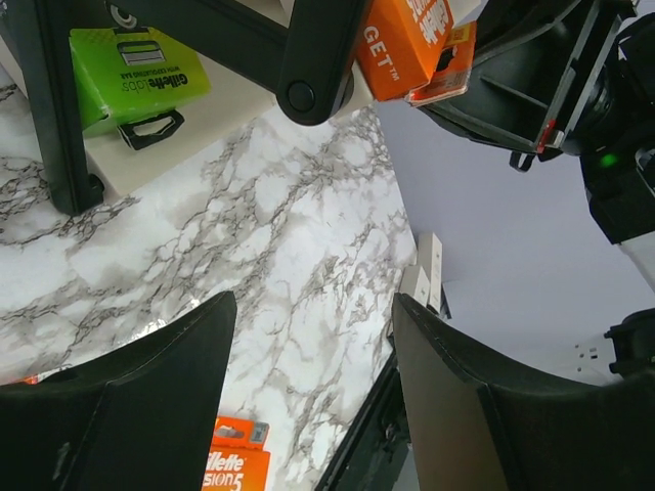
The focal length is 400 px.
camera depth of the spot at pixel x=98, y=210 ... 30.1 cm
camera depth of the spot at pixel x=436, y=456 ... 8.8 cm
camera depth of the spot at pixel x=94, y=127 ... 24.9 cm
camera depth of the spot at pixel x=174, y=266 ... 35.0 cm
camera depth of the spot at pixel x=412, y=234 ... 88.5 cm
